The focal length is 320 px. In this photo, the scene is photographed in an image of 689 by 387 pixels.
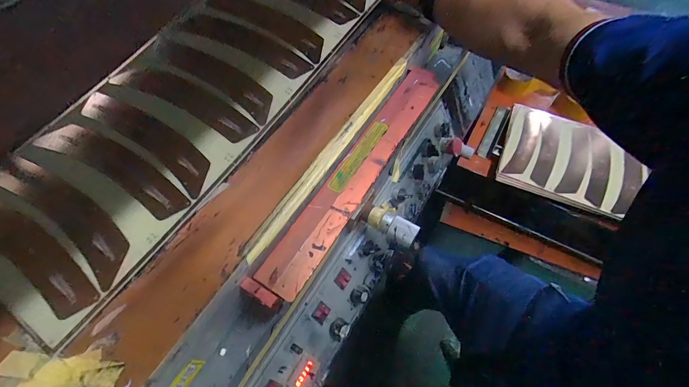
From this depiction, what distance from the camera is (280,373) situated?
43.8cm

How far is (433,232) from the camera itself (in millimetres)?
1050

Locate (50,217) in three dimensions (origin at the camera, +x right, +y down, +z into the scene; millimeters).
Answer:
(-327, 26, 361)

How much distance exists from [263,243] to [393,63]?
33.9cm

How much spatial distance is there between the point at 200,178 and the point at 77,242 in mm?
140

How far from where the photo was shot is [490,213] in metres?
0.99

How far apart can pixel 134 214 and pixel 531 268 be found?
3.370ft

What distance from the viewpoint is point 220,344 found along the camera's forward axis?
366mm

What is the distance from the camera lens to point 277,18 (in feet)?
1.61

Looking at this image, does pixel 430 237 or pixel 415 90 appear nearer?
pixel 415 90

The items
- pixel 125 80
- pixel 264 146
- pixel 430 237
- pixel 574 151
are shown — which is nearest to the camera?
pixel 264 146

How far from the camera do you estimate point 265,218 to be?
0.36 meters

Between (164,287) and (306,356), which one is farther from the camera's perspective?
(306,356)

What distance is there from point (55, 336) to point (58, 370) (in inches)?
1.22

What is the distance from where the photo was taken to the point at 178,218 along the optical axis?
0.36 metres

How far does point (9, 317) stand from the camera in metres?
0.31

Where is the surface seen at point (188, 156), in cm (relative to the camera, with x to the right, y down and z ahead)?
(-19.2, -4.5, 39.7)

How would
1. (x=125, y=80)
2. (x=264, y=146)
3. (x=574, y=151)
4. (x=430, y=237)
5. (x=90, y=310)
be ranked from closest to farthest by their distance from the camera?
(x=90, y=310)
(x=264, y=146)
(x=125, y=80)
(x=574, y=151)
(x=430, y=237)

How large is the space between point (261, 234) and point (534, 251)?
907mm

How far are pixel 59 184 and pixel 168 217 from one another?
14.5 centimetres

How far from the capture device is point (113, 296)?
318 millimetres

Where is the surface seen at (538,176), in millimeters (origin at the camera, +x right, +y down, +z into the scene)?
(465, -41, 775)

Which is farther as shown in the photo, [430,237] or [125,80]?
[430,237]
